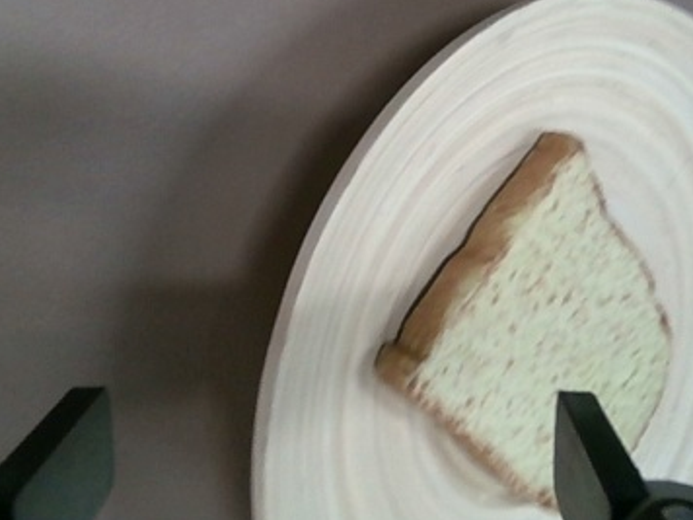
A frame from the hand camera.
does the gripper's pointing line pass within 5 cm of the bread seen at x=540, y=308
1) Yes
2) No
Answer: 2) No
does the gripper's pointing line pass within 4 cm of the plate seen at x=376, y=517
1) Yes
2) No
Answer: 2) No
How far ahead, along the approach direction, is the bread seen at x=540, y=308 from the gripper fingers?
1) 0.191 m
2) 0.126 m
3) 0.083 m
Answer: 2) 0.126 m
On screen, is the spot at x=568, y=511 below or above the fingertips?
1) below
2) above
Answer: 1) below
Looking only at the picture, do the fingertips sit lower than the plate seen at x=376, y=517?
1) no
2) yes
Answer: 1) no
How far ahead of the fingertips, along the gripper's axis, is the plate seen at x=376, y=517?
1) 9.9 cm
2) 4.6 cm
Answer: 1) 9.9 cm
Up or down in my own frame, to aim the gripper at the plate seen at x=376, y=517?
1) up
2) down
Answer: 2) down
